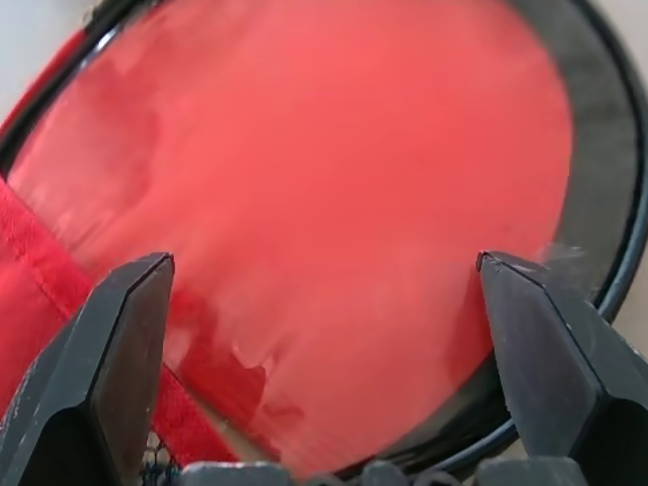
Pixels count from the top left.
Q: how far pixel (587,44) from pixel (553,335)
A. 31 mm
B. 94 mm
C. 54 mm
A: B. 94 mm
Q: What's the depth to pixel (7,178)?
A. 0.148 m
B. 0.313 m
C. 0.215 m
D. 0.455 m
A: A. 0.148 m
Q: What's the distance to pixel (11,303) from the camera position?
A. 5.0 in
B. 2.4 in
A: A. 5.0 in
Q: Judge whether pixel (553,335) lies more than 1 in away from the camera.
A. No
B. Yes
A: B. Yes
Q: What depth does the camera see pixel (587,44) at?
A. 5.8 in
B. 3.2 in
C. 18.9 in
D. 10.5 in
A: A. 5.8 in
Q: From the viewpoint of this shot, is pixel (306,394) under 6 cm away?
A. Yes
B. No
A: B. No
